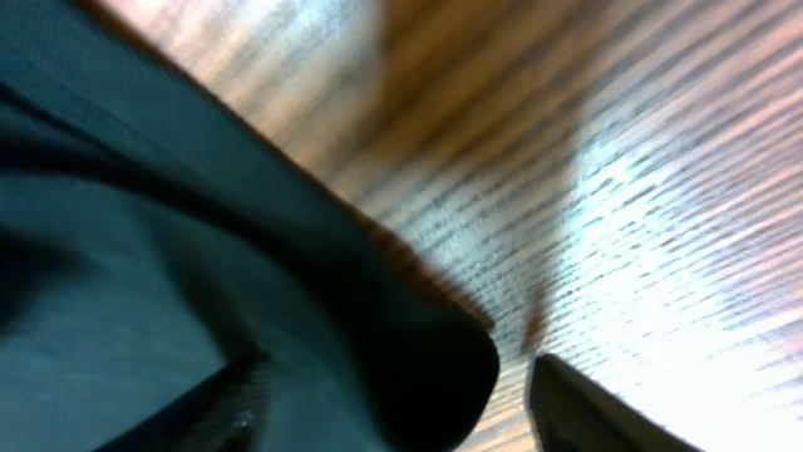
Is the garment at pixel (191,264) leftward or rightward of the gripper?
Answer:
Left
Self-check: in my camera frame, up or down to aim at the garment at pixel (191,264)?
Answer:
Up
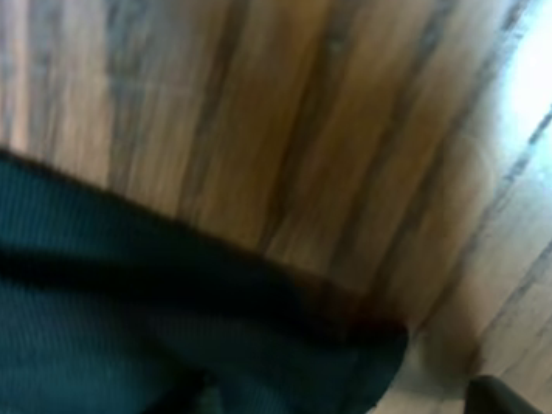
Is the garment at pixel (53,313) leftward or rightward of the gripper?
Answer:
Left
Self-check: in my camera frame, up or down to aim at the garment at pixel (53,313)?
Answer:
Up
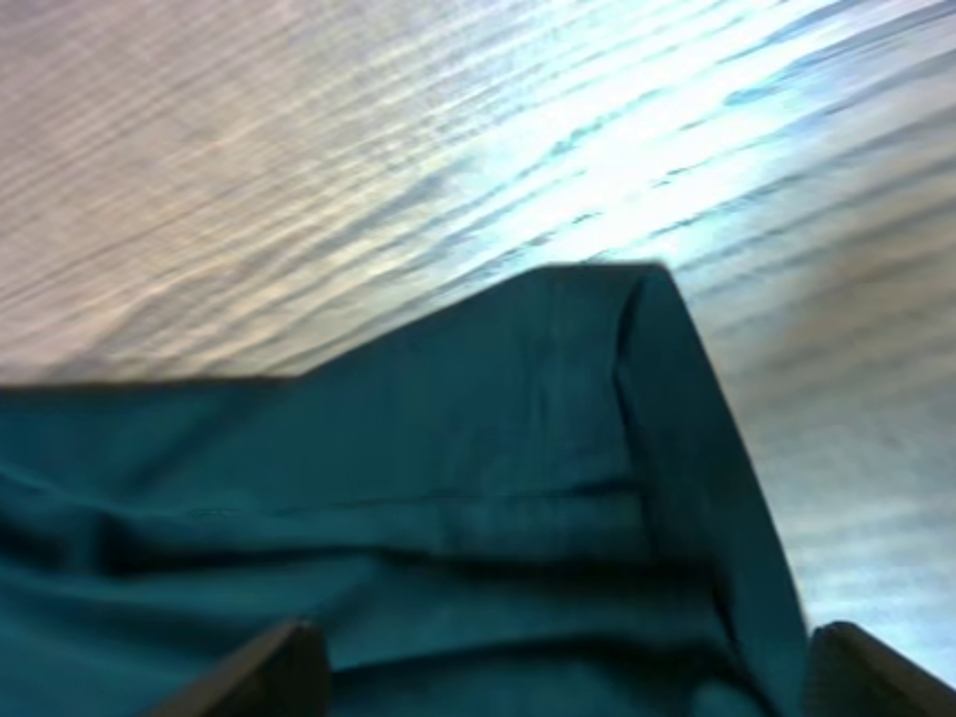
Is the fabric at pixel (474,496) leftward or rightward of the gripper?
Answer:
Left
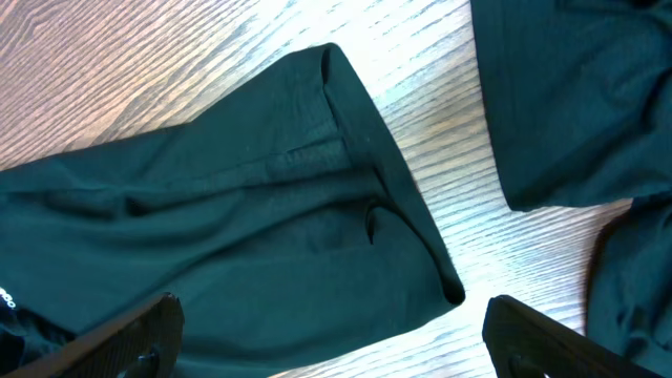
Is the dark cloth at pixel (248,210) leftward or rightward of the gripper?
Answer:
Left
